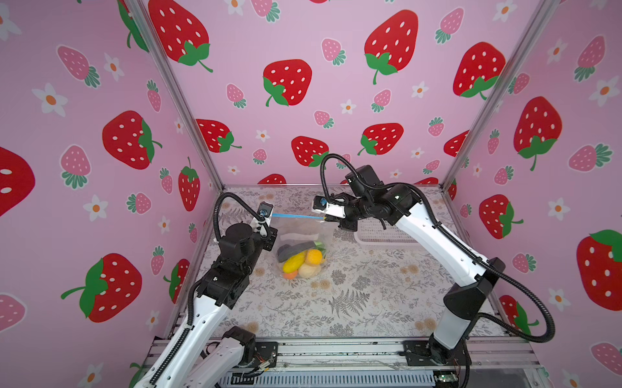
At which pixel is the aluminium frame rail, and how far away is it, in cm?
(301, 364), 74.3 cm
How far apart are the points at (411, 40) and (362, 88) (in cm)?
20.8
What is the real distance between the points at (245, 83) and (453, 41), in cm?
73.4
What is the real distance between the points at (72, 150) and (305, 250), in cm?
66.6
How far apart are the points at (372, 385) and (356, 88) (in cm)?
101.1
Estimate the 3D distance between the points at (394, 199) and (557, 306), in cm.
62.6
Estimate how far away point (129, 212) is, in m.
0.692
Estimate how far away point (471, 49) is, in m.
0.800
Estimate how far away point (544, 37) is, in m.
0.740
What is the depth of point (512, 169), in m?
0.837
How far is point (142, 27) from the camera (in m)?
0.719
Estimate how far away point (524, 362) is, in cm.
74.2
